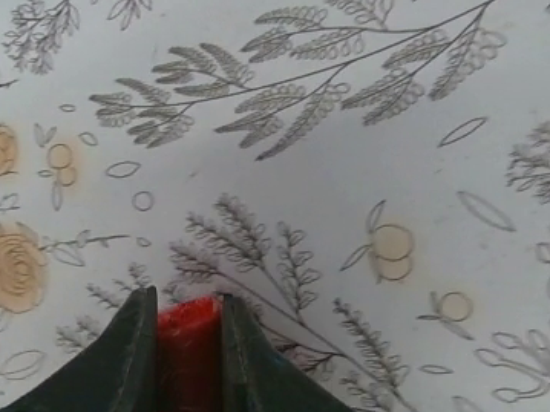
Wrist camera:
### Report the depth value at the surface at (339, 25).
0.152 m

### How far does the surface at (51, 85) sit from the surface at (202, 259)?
0.073 m

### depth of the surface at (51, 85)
0.179 m

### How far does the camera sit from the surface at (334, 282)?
0.154 m

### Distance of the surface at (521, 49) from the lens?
0.140 m

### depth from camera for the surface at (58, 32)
0.178 m

